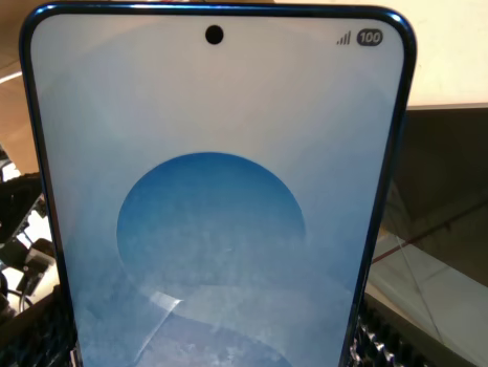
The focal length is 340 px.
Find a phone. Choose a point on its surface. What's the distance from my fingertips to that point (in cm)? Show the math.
Where the fingertips would meet: at (208, 309), depth ≈ 9.5 cm
Phone: at (217, 109), depth ≈ 7.5 cm
Ahead = object depth − fingertip depth = 7.5 − 9.5 = -2.0 cm
Right of the fingertips ≈ 0.2 cm
Down from the fingertips ≈ -5.1 cm
Distance = √(ahead² + right² + down²) = √((-2.0)² + 0.2² + (-5.1)²) = 5.5 cm
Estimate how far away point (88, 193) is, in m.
0.082
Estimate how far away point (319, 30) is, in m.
0.069
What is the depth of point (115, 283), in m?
0.090
